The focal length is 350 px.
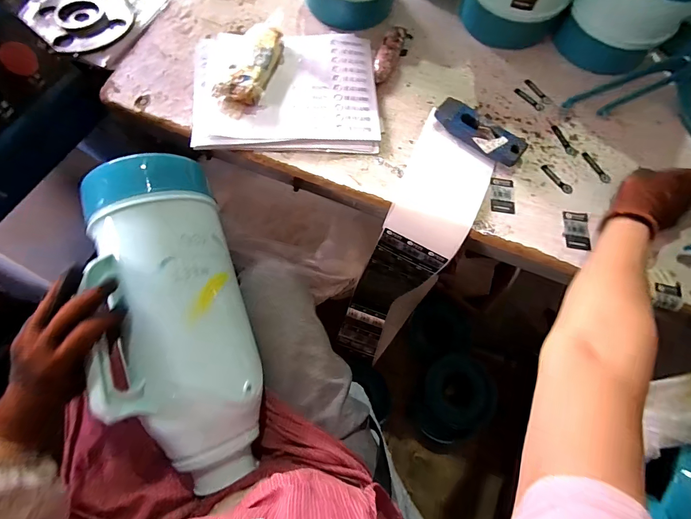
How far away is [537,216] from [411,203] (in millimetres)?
173

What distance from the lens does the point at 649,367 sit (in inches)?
11.57

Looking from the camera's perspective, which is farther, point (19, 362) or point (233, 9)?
point (233, 9)

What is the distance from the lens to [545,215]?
1.603 feet

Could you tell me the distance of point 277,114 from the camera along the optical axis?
0.492 meters

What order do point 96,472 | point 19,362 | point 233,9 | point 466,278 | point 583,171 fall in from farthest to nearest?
point 466,278, point 233,9, point 583,171, point 96,472, point 19,362

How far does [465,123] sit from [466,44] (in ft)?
0.631

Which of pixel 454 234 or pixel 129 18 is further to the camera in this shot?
pixel 129 18

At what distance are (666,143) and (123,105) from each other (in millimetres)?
808

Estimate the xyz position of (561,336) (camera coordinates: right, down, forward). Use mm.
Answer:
(202, 72, 338)

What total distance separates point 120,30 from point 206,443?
62.9 cm

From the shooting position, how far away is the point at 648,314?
0.329 meters

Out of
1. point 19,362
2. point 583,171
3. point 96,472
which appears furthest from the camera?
point 583,171

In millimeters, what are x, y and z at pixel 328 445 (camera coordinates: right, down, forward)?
(-22, 230, 438)

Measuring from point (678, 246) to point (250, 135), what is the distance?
592 millimetres

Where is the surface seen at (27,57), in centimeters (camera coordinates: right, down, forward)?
(-43.5, -27.6, 45.5)

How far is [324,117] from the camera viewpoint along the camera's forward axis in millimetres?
499

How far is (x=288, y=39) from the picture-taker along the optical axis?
548 mm

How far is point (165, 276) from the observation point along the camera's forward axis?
372 millimetres

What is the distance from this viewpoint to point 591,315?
33.7 cm

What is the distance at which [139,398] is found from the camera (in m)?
0.353

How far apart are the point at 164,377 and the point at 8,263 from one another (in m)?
0.621

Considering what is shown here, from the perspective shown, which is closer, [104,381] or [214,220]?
[104,381]
